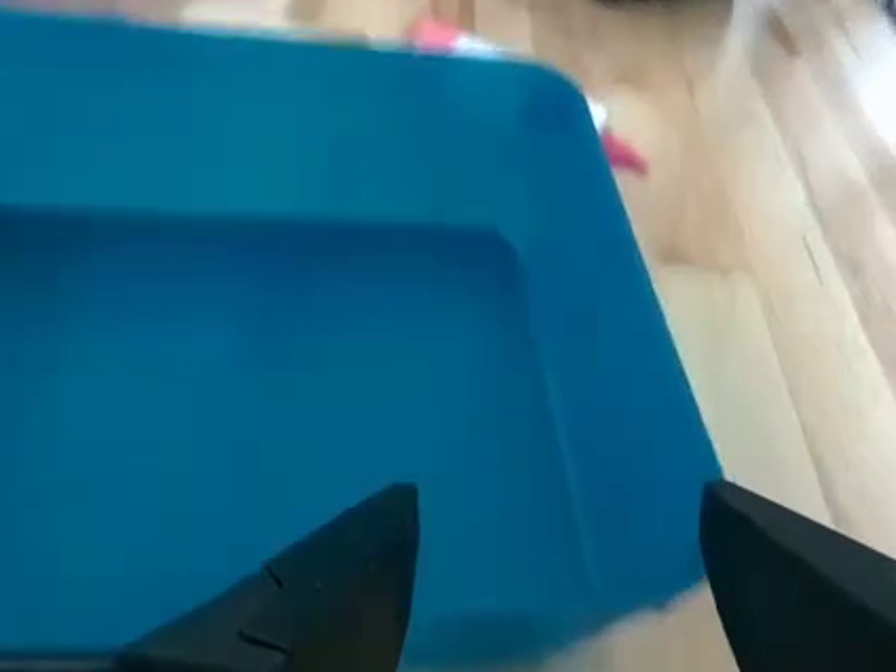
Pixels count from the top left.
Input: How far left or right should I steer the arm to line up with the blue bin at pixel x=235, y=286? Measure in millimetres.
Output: Left by 103 millimetres
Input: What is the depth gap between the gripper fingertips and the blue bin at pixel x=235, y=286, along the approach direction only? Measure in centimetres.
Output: About 13.8 centimetres
